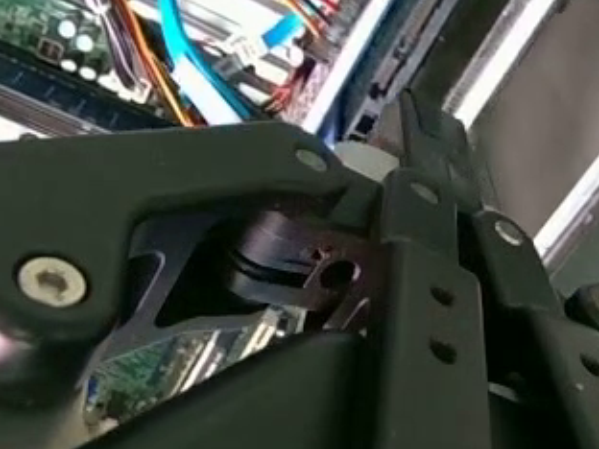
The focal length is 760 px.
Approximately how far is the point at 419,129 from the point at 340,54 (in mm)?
88

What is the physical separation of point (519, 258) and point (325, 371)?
4.9 cm

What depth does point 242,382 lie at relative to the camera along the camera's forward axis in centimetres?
7.8

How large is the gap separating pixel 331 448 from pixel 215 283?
0.041m

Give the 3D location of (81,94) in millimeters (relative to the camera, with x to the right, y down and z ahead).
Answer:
(-102, -61, 363)

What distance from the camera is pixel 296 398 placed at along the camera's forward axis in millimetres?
79

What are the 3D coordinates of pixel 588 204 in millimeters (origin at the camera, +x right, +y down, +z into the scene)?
(87, -6, 222)

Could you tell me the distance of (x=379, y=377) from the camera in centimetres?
7.7

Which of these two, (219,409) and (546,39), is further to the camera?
(546,39)

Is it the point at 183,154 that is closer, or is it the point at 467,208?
the point at 183,154

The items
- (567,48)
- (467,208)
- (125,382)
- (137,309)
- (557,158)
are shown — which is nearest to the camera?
(137,309)

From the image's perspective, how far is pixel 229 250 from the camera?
109 millimetres

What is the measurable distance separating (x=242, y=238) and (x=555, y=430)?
0.049 metres

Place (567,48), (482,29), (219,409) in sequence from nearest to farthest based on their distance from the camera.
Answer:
(219,409)
(482,29)
(567,48)

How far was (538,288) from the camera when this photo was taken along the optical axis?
0.372 ft

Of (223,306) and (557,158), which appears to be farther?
(557,158)

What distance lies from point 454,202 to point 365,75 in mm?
112

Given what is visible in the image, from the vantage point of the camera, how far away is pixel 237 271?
110 mm

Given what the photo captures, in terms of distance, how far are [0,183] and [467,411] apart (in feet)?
0.175

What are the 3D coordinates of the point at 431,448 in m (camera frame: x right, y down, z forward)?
(0.012, 0.020, 0.070)

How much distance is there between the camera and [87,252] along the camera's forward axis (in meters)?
0.078

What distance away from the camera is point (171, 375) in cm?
41.8

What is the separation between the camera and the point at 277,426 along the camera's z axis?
0.075 meters
